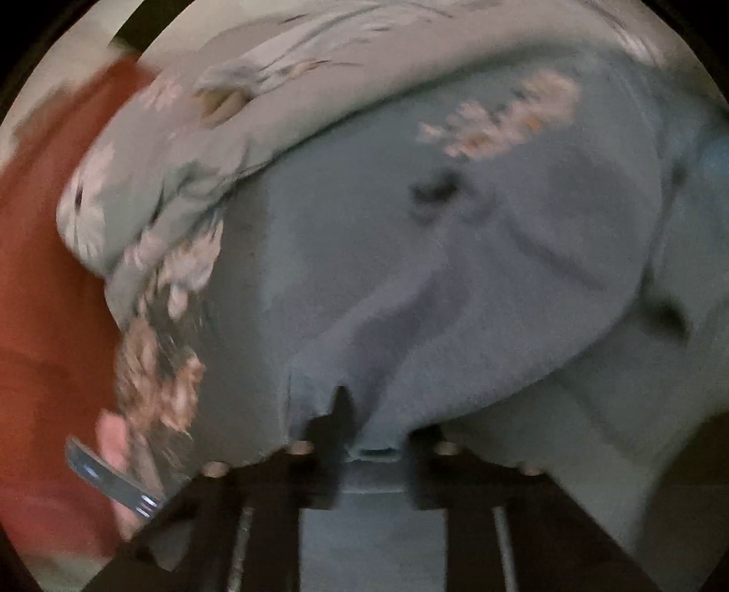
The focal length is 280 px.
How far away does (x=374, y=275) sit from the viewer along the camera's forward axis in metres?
0.205

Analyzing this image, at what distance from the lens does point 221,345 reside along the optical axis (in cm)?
26.9

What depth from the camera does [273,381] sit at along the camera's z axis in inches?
8.80

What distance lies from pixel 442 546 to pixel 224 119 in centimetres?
49.7

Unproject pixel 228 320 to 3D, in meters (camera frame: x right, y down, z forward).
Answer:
(-0.146, 0.006, 0.272)

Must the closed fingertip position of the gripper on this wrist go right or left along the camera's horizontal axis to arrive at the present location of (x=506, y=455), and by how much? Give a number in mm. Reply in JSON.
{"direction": "right", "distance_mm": 81}

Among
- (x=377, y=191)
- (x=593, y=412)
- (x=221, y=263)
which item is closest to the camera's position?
(x=593, y=412)

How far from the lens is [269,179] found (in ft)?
1.016

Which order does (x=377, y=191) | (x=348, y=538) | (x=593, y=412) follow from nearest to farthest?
(x=593, y=412) < (x=348, y=538) < (x=377, y=191)

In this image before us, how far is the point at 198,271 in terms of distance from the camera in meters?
0.335

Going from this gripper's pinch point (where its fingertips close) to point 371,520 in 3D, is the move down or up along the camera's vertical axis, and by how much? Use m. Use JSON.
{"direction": "down", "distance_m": 0.108}

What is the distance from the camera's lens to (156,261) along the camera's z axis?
374 mm

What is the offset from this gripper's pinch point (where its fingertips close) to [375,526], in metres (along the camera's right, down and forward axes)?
(0.006, 0.112, 0.025)

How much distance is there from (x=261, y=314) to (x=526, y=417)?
22.9cm

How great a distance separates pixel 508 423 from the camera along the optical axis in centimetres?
14.0

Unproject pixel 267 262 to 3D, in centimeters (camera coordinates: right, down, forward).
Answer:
(-10.0, -5.2, 26.5)

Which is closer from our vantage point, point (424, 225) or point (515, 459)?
point (515, 459)

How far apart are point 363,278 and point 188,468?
30.9 centimetres

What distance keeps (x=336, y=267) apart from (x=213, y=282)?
18.5 cm

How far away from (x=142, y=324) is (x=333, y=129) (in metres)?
0.463

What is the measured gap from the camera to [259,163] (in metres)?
0.284

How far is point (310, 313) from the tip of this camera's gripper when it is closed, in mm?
109

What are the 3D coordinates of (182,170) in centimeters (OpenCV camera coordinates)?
(-25.1, -19.7, 28.5)

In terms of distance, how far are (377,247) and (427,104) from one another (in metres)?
0.182

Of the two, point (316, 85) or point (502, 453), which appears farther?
point (316, 85)

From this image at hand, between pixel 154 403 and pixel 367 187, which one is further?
pixel 154 403

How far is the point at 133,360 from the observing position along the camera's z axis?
0.391 metres
